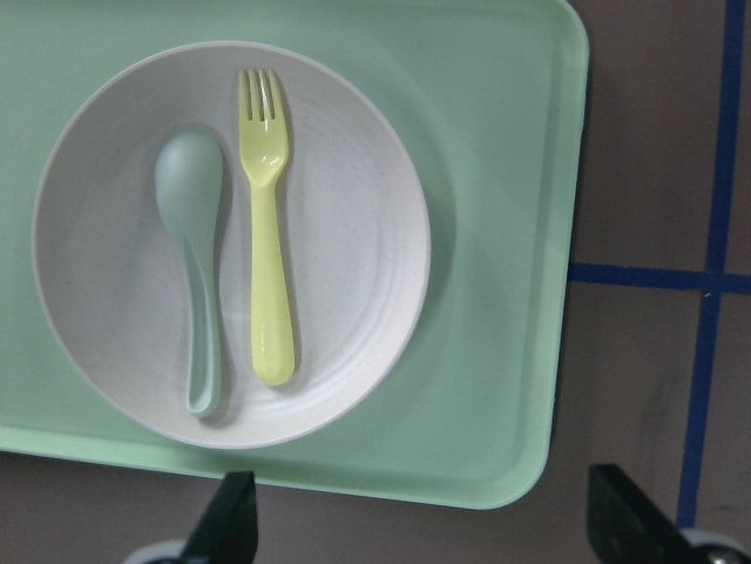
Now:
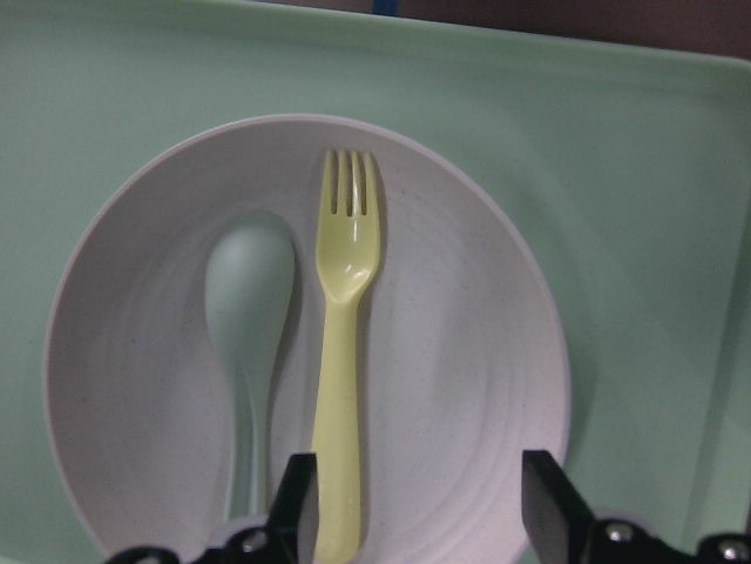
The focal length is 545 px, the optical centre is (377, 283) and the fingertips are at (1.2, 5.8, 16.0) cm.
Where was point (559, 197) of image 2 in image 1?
[417, 95]
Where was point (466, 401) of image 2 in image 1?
[363, 252]
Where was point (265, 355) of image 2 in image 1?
[207, 232]
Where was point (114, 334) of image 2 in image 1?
[85, 230]
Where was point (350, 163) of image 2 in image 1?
[258, 79]
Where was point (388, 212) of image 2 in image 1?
[292, 116]
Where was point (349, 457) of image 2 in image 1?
[280, 303]
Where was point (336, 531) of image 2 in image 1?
[276, 359]
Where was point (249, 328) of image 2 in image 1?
[192, 211]
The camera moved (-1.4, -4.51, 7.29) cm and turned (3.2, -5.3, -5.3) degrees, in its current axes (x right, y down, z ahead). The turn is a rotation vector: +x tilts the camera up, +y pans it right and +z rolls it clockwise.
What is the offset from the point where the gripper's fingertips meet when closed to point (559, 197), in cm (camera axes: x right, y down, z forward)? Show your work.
Match in image 1: (417, 95)
Lens distortion: small
Without the rotation = (417, 95) rotated by (-3.2, 5.3, 5.3) degrees = (483, 133)
Parallax in x = 483 - 559 = -76 px
Pixels from centre = 483 - 377 = 106 px
Depth = (focal length * move right - pixels from centre * move ahead) / parallax = (545 * (-1.4) - 106 * 7.29) / (-76) = (-763 - 772.74) / (-76) = -1535.74 / (-76) = 20.2 cm
Right of the camera = (x - centre x) * depth / focal length = (559 - 377) * 20.2 / 545 = 6.7 cm
Down from the camera = (y - centre y) * depth / focal length = (197 - 283) * 20.2 / 545 = -3.2 cm
Offset = (right, down, depth) - fingertips = (6.7, -3.2, 20.2) - (1.2, 5.8, 16.0) = (5.5, -9.0, 4.2) cm
Between the fingers? no
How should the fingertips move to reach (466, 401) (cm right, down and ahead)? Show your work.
Match in image 1: (363, 252)
Lens distortion: small
Without the rotation = (363, 252) rotated by (-3.2, 5.3, 5.3) degrees = (415, 284)
Parallax in y = 284 - 401 = -117 px
Pixels from centre = 284 - 283 = 1 px
Depth = (focal length * move down - pixels from centre * move ahead) / parallax = (545 * (-4.51) - 1 * 7.29) / (-117) = (-2457.95 - 7.29) / (-117) = -2465.24 / (-117) = 21.1 cm
Right of the camera = (x - centre x) * depth / focal length = (466 - 377) * 21.1 / 545 = 3.4 cm
Down from the camera = (y - centre y) * depth / focal length = (401 - 283) * 21.1 / 545 = 4.6 cm
Offset = (right, down, depth) - fingertips = (3.4, 4.6, 21.1) - (1.2, 5.8, 16.0) = (2.2, -1.2, 5.1) cm
Between the fingers? no
